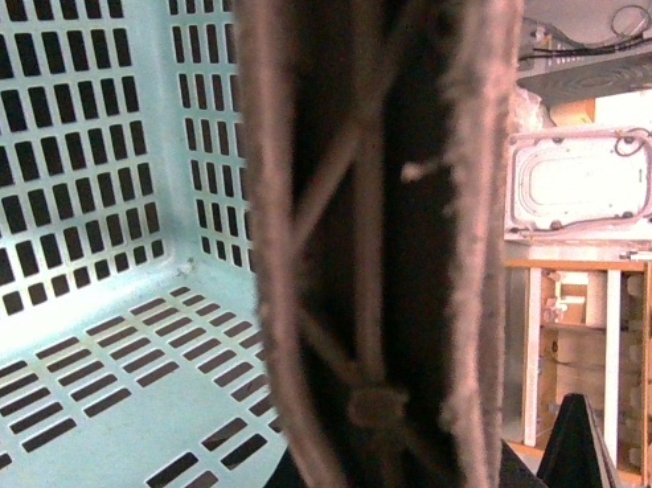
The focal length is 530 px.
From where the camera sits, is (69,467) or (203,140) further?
(203,140)

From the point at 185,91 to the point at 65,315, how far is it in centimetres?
15.7

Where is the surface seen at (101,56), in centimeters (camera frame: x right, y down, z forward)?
(-12.9, -10.8, 30.2)

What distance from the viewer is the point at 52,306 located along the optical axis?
320 millimetres

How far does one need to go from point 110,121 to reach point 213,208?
0.269ft

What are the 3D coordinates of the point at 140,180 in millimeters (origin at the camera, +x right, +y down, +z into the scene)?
(-120, -41, 342)

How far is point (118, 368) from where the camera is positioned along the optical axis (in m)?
0.30

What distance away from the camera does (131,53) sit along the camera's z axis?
1.025 ft

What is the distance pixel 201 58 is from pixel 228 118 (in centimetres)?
3.7

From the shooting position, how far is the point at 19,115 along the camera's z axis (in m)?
0.28

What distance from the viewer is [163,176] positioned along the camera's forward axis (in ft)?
1.15

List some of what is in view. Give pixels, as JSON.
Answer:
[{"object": "brown fuzzy rim band", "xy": [370, 255]}]

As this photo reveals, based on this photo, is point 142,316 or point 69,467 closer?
point 69,467

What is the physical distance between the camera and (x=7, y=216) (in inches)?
11.32

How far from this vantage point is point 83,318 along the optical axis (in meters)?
0.33

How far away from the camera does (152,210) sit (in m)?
0.35

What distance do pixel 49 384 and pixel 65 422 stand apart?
0.03m
